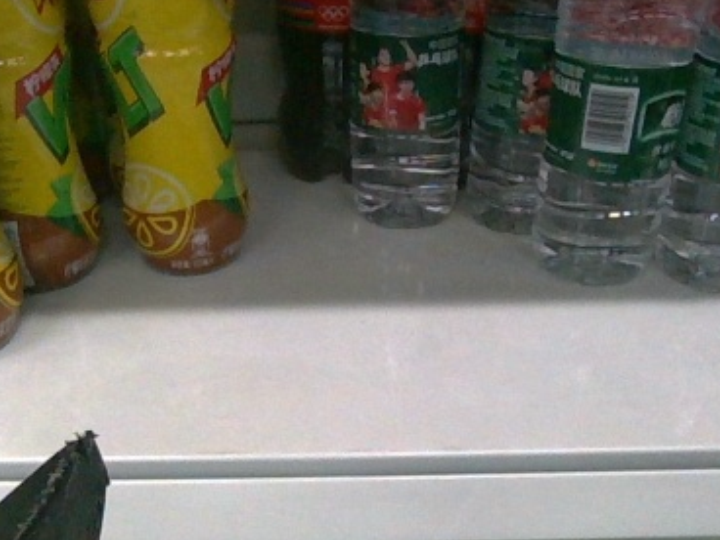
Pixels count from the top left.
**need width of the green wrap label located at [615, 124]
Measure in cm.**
Maybe 5.9 cm.

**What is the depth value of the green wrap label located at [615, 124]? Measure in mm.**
I'd say 363 mm.

